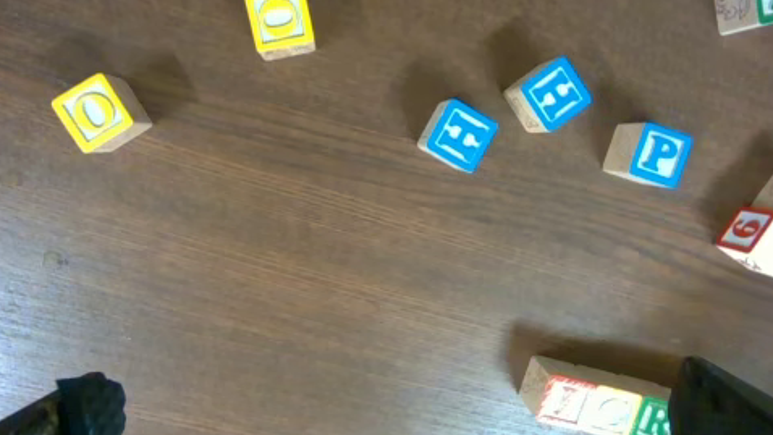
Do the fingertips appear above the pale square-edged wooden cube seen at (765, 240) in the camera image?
No
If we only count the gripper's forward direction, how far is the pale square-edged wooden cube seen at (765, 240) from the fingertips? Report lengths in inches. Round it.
Approx. 8 in
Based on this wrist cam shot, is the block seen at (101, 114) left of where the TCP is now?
Yes
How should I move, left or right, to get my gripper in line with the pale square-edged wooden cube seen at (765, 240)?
Right
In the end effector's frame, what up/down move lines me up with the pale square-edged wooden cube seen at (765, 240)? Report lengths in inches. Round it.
3 in down
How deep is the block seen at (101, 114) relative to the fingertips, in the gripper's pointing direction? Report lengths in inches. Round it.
Approx. 7 in
